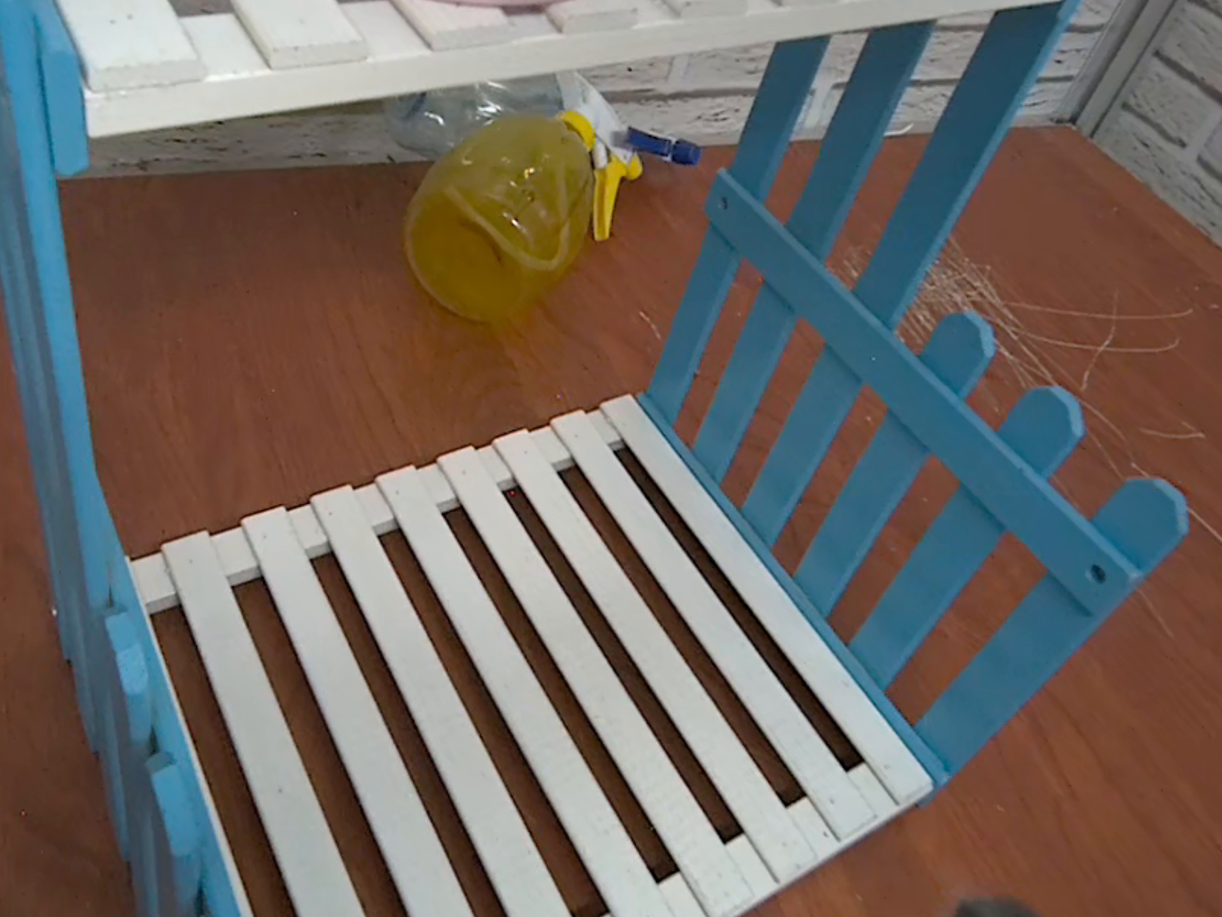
Measured against the yellow container at 503,201, the shelf rack at 78,49 falls to the left in the image.
the yellow container at 503,201 is the destination; in depth from the camera, the shelf rack at 78,49 goes farther
